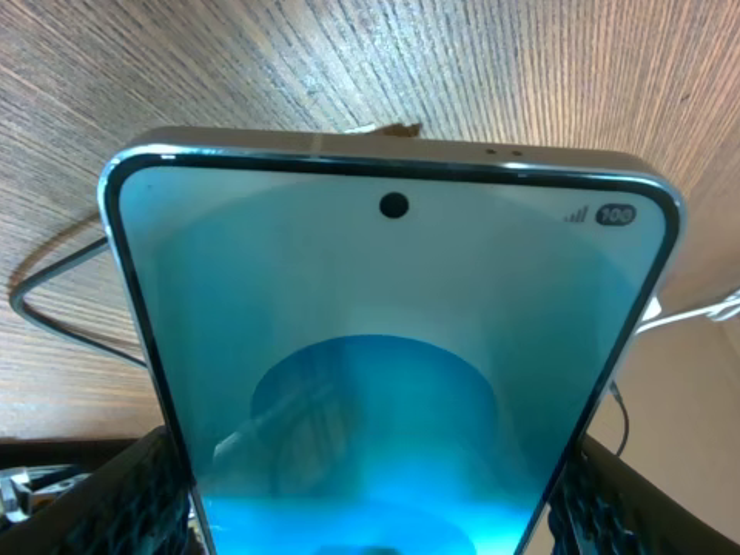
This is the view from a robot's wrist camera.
Please tell me the depth of the surface at (672, 25) as seen from the camera. Reply in plain English.
=> Estimated at 150 mm.
Please tell me the depth of the surface at (671, 353) as seen from the camera. Reply in plain English.
=> Estimated at 831 mm.
Please tell me the depth of the surface at (50, 299) as seen from the camera. Reply in plain English.
=> Estimated at 193 mm.
Please tell me the depth of the surface at (481, 70) as seen from the camera. Reply in plain English.
=> Estimated at 145 mm.
Please tell me the depth of the surface at (151, 63) as seen from the camera. Reply in plain English.
=> Estimated at 112 mm.
Please tell me the depth of the surface at (93, 341) as seen from the camera. Reply in plain English.
=> Estimated at 238 mm.
Estimate how far from the lens the surface at (40, 440) is. Reply in plain English.
=> The depth is 383 mm.
